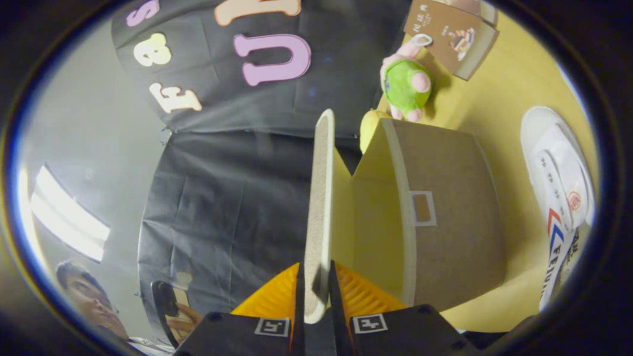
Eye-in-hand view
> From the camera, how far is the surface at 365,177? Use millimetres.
396
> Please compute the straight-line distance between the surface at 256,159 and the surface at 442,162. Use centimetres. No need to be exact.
92
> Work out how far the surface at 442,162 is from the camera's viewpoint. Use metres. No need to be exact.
0.20
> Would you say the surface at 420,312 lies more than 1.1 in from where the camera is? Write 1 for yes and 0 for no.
1
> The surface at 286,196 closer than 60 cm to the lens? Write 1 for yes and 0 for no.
0
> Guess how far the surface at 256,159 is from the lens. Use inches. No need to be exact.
39
